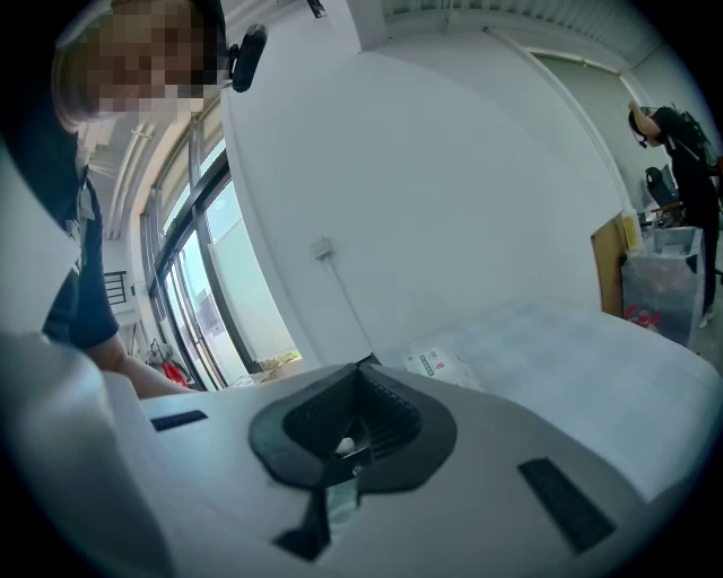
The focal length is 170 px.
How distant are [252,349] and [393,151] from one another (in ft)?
5.89

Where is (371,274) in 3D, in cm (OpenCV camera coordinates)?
(4.1, -4.3, 73.6)

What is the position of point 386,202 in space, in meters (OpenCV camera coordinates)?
(0.108, -0.352, 0.683)

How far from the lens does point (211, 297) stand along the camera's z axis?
55.48 inches

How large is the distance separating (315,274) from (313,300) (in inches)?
4.99

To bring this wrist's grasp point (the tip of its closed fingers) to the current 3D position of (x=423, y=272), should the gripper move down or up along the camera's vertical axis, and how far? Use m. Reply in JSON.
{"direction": "up", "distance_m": 0.104}

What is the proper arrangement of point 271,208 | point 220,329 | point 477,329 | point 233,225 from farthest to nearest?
point 220,329
point 233,225
point 271,208
point 477,329

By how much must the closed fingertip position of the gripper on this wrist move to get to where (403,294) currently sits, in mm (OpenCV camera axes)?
(187, -14, 605)

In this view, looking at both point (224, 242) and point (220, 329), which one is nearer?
point (224, 242)

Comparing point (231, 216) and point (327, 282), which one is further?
point (231, 216)

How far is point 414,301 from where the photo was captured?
2.314 feet

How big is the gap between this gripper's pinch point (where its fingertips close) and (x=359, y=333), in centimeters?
69.2

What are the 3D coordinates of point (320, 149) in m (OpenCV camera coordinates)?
(-0.208, -0.682, 0.715)

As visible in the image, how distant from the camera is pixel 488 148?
0.54 m

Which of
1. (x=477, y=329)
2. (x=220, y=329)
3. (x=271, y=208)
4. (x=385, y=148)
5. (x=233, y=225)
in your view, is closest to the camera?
(x=477, y=329)

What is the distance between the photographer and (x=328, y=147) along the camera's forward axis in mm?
706

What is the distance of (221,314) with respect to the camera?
132.0 cm

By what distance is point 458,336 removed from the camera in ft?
1.43

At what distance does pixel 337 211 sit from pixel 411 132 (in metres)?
0.52

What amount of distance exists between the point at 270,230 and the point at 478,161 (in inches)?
41.58

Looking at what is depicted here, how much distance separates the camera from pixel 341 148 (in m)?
0.69

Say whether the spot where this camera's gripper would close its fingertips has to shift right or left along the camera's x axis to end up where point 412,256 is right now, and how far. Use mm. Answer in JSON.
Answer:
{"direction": "right", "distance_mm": 220}

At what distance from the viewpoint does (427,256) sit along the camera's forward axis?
0.67m

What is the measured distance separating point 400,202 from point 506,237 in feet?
1.58

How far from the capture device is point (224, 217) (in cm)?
132.0

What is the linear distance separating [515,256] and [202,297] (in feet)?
8.38

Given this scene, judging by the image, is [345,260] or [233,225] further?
[233,225]
